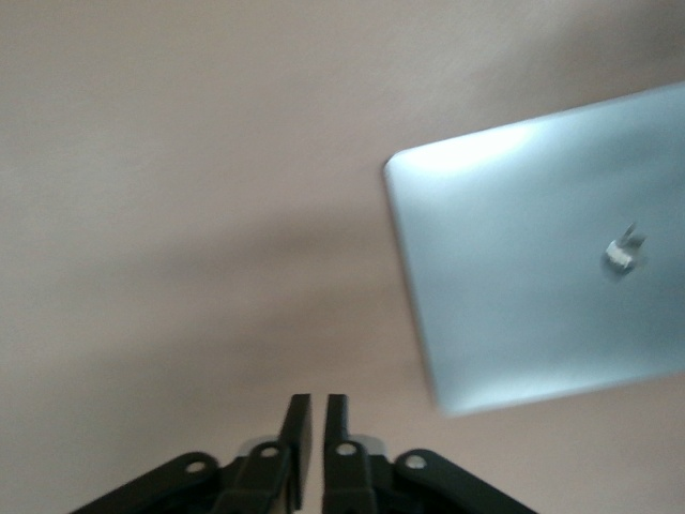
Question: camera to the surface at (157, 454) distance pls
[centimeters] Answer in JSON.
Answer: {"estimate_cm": 36.2}

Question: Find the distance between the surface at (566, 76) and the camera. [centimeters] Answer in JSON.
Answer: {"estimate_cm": 27.6}

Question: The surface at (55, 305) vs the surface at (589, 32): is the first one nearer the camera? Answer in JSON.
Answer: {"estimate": false}

